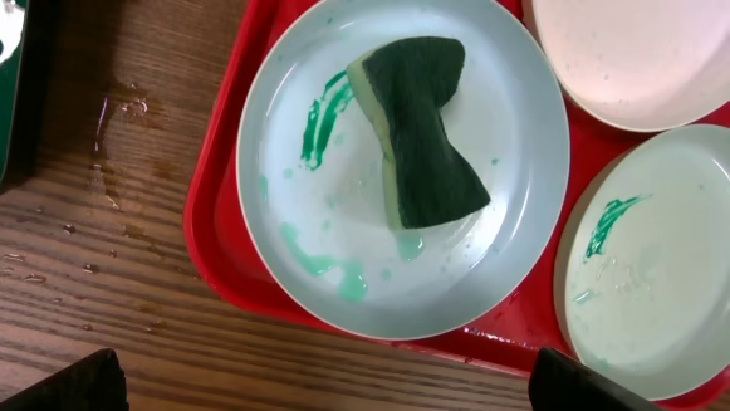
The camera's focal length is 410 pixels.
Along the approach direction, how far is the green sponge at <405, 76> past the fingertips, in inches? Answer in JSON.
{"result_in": 5.1}
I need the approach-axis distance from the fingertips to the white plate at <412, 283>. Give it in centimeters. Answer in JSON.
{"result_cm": 12.9}
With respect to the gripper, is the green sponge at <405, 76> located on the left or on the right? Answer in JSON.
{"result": "right"}
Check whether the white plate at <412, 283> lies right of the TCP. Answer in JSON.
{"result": true}
